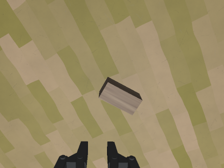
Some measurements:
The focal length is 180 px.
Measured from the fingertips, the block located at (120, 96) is 0.096 m away.
